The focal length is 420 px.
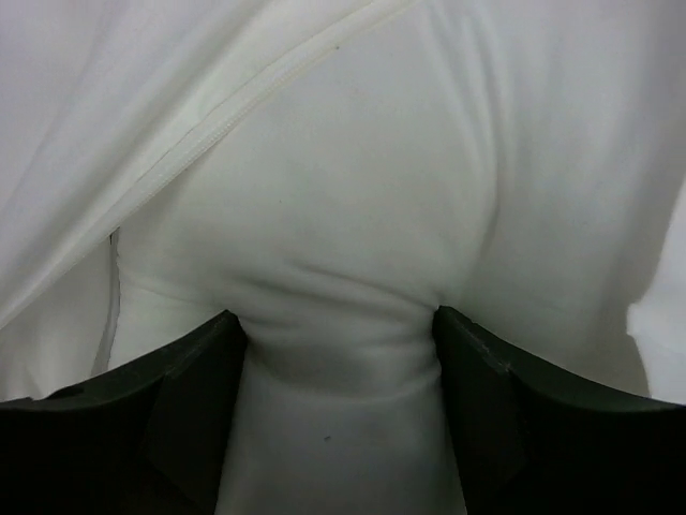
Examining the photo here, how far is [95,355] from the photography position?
139 millimetres

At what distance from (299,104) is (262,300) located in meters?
0.061

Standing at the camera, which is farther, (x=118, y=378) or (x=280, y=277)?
(x=280, y=277)

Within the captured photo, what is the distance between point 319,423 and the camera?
0.129 meters

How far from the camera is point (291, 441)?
0.130 metres

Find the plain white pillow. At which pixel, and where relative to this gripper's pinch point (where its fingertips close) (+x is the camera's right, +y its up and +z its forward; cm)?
(343, 215), offset (0.1, 3.3, -2.2)

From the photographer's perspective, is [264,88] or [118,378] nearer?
[118,378]

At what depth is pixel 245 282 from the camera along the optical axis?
13.0cm

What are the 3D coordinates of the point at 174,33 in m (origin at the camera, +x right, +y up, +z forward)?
(-0.049, 0.066, 0.125)

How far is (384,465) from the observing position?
129 millimetres

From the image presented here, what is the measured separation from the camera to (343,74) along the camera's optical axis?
12.8 cm

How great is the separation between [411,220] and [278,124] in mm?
50

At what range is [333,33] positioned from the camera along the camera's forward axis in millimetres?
125

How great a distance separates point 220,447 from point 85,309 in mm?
66

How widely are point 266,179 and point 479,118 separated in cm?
6.7

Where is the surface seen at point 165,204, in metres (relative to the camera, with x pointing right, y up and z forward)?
(-0.053, 0.016, 0.129)

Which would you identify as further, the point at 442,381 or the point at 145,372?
the point at 442,381

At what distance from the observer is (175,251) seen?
0.429ft
